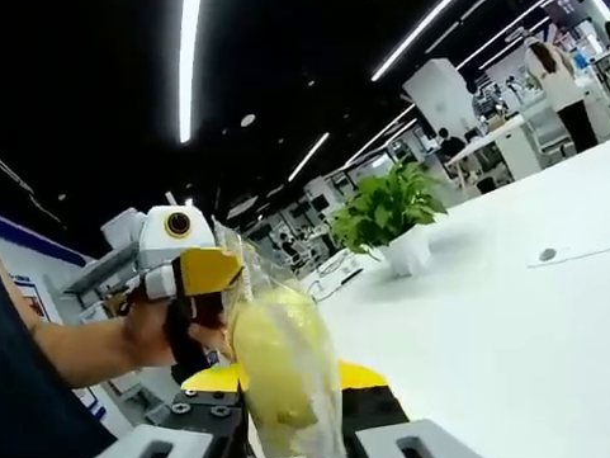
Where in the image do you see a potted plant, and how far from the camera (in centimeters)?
[389, 220], 72.7 centimeters

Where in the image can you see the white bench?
[535, 353]

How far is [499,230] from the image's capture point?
0.60 metres

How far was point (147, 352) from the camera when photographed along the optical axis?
0.22 m

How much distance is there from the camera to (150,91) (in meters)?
1.96

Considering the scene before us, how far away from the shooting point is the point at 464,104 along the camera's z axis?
4.18 metres

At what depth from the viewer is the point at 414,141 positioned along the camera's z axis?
5.19 meters

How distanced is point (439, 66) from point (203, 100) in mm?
4624

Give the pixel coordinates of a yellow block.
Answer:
[279, 372]

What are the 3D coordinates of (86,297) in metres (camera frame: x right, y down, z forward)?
(-2.508, 0.756, 2.254)

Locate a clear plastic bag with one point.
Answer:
(301, 437)

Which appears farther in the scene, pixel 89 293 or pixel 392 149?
pixel 392 149

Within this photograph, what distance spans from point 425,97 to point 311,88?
277.2 cm

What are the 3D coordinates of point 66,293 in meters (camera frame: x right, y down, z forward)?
(-2.326, 0.596, 1.785)

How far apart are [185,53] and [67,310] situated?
103.54 inches

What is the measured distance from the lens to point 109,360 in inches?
8.41

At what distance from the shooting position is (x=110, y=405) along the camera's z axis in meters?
1.48

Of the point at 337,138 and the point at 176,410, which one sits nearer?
the point at 176,410

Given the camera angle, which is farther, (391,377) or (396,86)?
(396,86)

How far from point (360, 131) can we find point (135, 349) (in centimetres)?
565.2

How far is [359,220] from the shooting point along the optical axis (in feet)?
2.51
